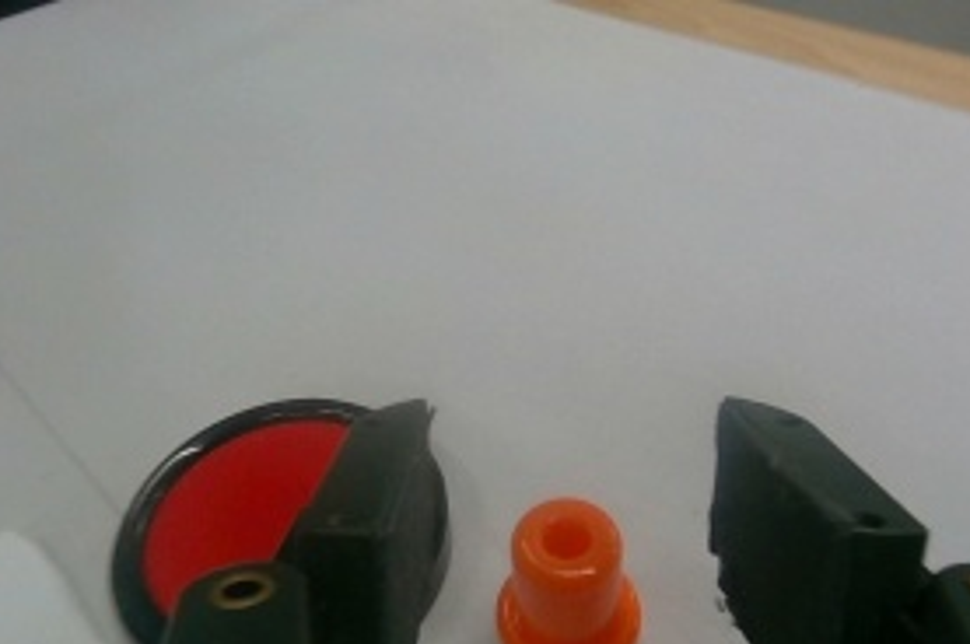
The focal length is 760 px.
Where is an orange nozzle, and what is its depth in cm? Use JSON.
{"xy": [565, 603], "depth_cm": 12.7}
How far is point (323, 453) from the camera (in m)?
0.17
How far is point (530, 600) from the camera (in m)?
0.13
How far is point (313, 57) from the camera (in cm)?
34.6
